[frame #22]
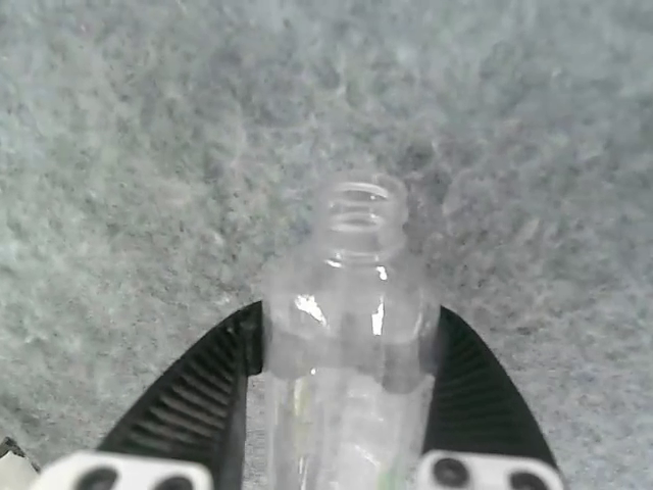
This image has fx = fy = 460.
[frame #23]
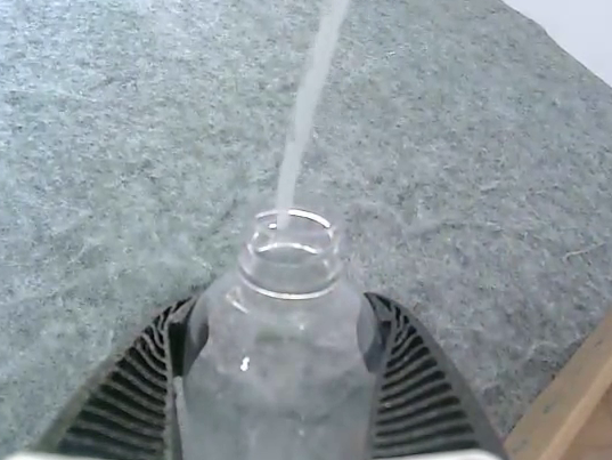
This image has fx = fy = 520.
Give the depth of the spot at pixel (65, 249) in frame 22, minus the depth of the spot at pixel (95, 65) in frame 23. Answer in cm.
-16.1 cm.
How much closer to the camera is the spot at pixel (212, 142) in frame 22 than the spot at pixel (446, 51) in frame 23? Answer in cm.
24.9 cm.
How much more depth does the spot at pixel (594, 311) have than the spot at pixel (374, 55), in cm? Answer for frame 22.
About 2.6 cm.
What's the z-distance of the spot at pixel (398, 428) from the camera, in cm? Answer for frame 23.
About 8.8 cm.
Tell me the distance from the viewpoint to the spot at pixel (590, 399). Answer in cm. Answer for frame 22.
About 14.8 cm.
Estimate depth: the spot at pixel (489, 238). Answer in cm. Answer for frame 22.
About 12.4 cm.
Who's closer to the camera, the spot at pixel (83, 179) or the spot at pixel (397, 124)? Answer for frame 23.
The spot at pixel (83, 179).
